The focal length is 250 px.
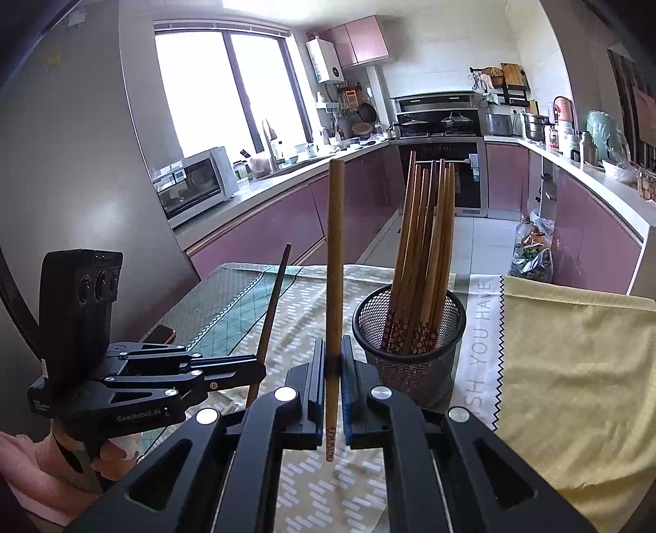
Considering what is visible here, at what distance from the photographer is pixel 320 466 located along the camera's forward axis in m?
0.184

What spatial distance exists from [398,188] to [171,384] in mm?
2517

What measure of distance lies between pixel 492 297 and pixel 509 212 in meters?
2.249

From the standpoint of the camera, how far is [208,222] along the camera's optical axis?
765 millimetres

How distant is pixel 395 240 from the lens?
2047mm

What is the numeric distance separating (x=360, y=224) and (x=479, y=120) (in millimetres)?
1705

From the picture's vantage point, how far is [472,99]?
1.711 m

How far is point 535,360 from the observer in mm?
198

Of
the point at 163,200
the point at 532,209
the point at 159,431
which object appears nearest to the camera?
the point at 159,431

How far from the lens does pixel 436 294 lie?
19.4cm

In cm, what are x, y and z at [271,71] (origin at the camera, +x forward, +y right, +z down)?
(163.1, -52.7, -193.5)

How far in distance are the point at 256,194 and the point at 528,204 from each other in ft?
6.679

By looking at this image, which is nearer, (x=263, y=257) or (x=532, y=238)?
(x=263, y=257)

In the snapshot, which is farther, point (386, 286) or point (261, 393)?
point (261, 393)

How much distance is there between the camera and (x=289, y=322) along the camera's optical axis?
36.6 cm

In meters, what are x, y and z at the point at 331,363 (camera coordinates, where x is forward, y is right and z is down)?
(0.103, 0.001, 0.033)

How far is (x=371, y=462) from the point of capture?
177 millimetres

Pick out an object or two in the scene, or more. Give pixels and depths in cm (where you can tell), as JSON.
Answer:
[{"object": "pale chopstick", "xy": [334, 246]}, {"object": "cup", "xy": [411, 377], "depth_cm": 16.8}, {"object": "dark chopstick", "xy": [273, 312]}]
